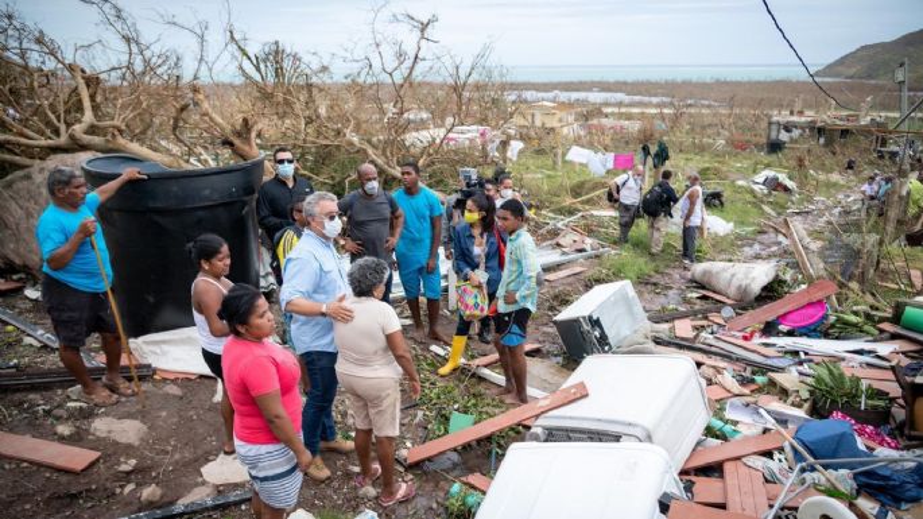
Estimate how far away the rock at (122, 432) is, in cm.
392.0
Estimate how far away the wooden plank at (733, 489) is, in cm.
360.4
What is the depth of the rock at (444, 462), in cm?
408.2
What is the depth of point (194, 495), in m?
3.450
